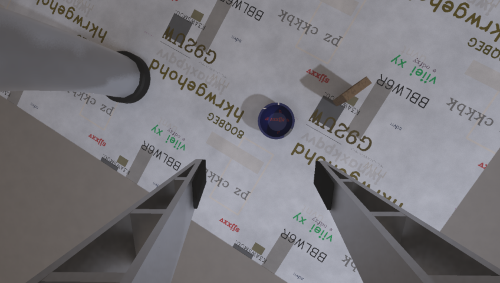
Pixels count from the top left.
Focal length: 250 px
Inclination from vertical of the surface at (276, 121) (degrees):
90
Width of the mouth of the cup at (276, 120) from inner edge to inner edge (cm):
4.9
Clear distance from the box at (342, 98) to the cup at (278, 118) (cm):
6.6
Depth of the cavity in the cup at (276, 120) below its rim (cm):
4.0
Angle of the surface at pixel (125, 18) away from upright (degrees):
90
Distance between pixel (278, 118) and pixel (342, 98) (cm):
11.2
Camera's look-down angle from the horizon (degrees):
81
